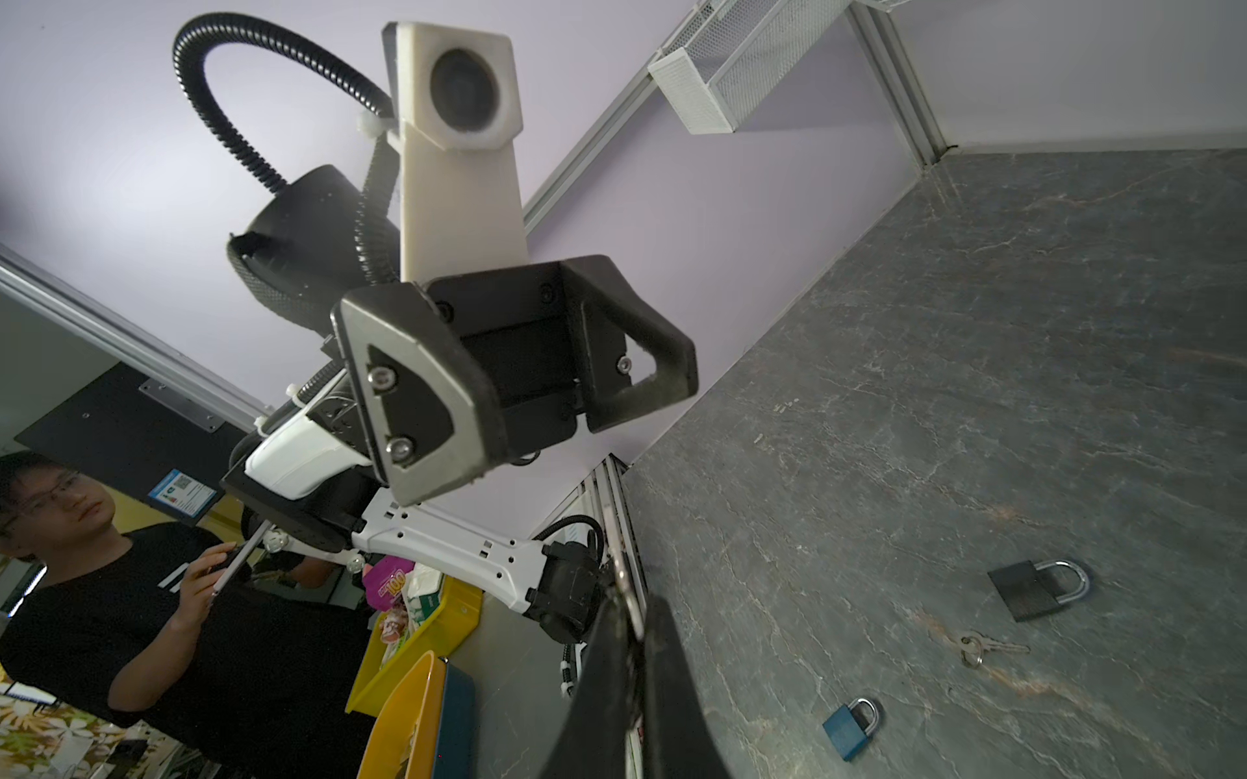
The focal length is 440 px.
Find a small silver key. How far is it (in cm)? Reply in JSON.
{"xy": [976, 644], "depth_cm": 31.3}
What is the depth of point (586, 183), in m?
0.640
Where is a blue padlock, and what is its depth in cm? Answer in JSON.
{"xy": [846, 734], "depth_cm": 33.1}
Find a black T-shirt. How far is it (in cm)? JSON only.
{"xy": [257, 699], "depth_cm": 100.1}
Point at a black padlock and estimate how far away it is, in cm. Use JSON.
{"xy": [1032, 598], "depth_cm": 30.0}
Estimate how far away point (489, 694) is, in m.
0.671
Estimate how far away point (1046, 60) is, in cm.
49.7
